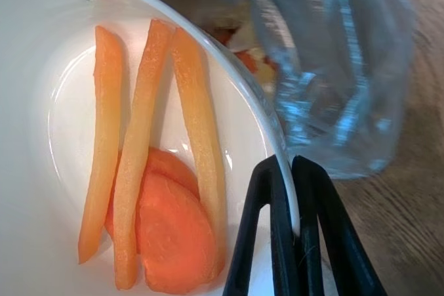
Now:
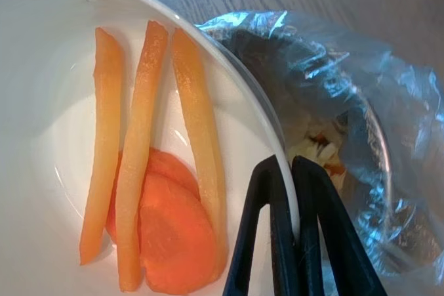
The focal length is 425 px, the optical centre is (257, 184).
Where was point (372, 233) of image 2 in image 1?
[290, 106]
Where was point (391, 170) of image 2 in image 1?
[294, 42]
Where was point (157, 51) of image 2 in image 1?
moved
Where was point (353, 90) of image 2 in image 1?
out of view
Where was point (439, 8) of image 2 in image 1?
out of view
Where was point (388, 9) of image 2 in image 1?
out of view
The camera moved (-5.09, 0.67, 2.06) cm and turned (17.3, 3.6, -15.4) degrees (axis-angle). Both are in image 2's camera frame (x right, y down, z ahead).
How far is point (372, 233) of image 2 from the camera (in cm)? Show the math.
Same point in image 1: (290, 106)
Lens distortion: small
Without the rotation = (290, 106) rotated by (-17.3, -3.6, 15.4) degrees = (265, 242)
Shift in x = 265 - 372 = -107 px
Pixels from centre = 265 - 257 = 8 px
Depth = (focal length * move right - pixels from centre * move ahead) / shift = (425 * (-5.09) - 8 * 2.06) / (-107) = (-2163.25 - 16.48) / (-107) = -2179.73 / (-107) = 20.4 cm
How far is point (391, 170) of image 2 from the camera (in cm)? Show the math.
Same point in image 1: (294, 42)
Lens distortion: small
Without the rotation = (294, 42) rotated by (-17.3, -3.6, 15.4) degrees = (284, 185)
Shift in x = 284 - 391 = -107 px
Pixels from centre = 284 - 257 = 27 px
Depth = (focal length * move right - pixels from centre * move ahead) / shift = (425 * (-5.09) - 27 * 2.06) / (-107) = (-2163.25 - 55.62) / (-107) = -2218.87 / (-107) = 20.7 cm
